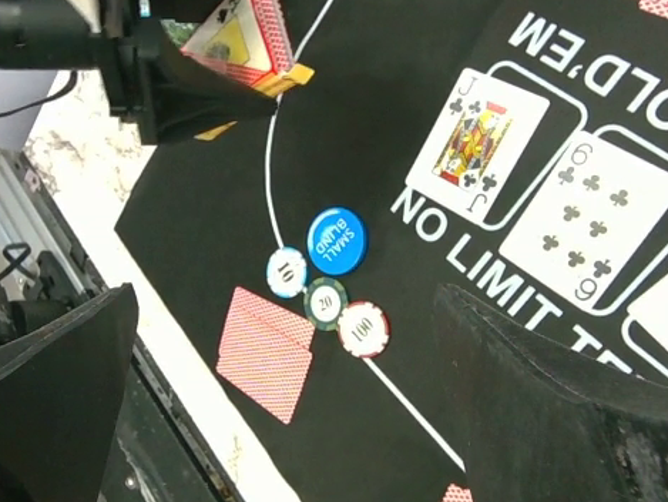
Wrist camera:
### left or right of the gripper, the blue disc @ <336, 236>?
Right.

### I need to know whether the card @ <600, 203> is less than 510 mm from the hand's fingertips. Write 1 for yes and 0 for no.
1

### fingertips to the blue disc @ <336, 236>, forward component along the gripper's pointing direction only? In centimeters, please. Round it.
That'd be 18 cm.

